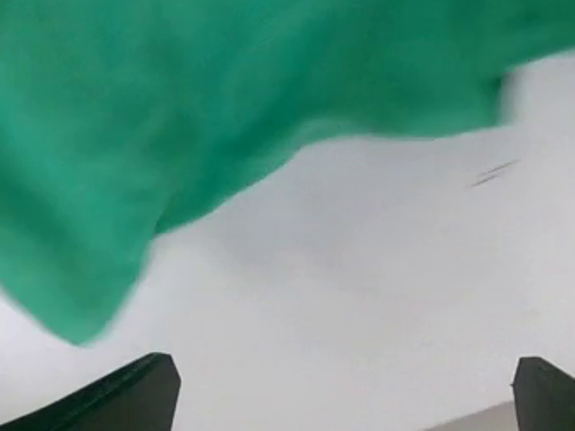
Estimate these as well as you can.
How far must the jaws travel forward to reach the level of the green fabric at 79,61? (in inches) About 2.8 inches.
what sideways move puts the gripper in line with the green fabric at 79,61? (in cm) Just about 6.9 centimeters to the left.
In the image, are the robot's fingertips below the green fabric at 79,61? Yes.
